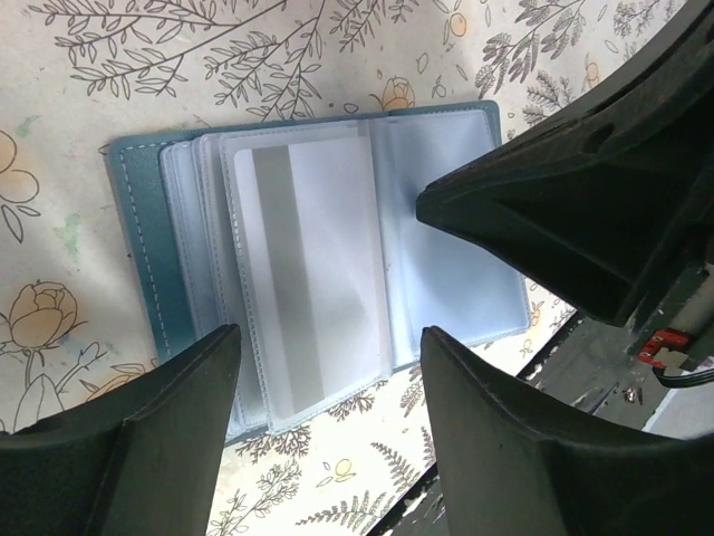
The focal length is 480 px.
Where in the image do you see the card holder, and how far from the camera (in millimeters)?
(136,212), 137 millimeters

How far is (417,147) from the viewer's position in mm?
187

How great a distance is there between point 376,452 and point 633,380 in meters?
0.204

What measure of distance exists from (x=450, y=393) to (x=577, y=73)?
20.8cm

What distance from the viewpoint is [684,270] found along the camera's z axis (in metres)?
0.113

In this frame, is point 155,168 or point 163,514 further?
point 155,168

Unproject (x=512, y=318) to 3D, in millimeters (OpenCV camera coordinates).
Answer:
(72, 23, 224)

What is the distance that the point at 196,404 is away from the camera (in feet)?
0.337

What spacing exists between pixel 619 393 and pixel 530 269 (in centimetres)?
19.5

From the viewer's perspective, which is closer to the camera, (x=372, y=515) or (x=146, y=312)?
(x=146, y=312)

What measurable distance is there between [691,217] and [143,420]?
0.401 ft

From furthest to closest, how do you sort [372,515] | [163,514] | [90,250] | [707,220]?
[372,515]
[90,250]
[707,220]
[163,514]

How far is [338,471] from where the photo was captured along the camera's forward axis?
7.67 inches

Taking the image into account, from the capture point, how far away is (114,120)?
0.132 m

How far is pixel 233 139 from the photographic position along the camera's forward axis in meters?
0.140

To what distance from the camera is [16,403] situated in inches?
5.00

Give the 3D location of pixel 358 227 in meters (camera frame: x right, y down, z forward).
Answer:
(0.000, -0.014, 0.170)

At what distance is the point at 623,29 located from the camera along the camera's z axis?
0.875ft
